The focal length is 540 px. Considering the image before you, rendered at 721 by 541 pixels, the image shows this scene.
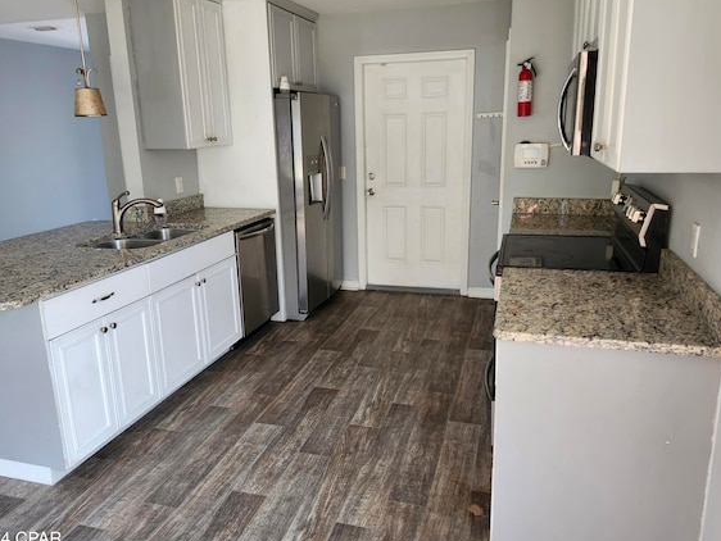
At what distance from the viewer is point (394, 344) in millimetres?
3786

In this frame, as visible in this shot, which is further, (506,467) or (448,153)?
(448,153)

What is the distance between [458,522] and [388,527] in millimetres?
271

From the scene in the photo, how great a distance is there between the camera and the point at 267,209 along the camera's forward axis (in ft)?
13.1

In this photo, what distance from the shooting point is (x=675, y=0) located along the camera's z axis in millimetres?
1286

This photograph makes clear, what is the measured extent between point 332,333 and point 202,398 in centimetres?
117

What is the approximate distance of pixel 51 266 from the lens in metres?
2.48

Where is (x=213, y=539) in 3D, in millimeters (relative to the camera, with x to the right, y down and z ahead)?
(-546, 999, 2034)

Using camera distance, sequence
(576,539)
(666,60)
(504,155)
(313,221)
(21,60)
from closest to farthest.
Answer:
1. (666,60)
2. (576,539)
3. (504,155)
4. (313,221)
5. (21,60)

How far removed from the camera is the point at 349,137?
4.67 m

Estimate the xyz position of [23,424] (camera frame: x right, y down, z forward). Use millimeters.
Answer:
(-1421, 651, 2309)

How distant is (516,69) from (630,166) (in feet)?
6.79

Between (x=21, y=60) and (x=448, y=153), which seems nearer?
(x=448, y=153)

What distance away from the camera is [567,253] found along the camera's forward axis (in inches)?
97.6

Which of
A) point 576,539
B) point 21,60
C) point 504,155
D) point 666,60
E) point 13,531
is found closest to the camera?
point 666,60

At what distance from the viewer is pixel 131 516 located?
2.16 metres

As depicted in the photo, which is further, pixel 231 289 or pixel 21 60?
pixel 21 60

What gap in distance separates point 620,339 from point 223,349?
2.57 meters

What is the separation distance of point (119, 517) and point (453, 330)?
8.27 ft

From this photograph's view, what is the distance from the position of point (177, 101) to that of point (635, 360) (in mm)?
2993

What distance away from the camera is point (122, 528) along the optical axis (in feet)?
6.88

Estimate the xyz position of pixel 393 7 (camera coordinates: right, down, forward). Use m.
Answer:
(0.26, -2.10, 4.23)

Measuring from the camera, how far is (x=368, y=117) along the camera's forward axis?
462 cm
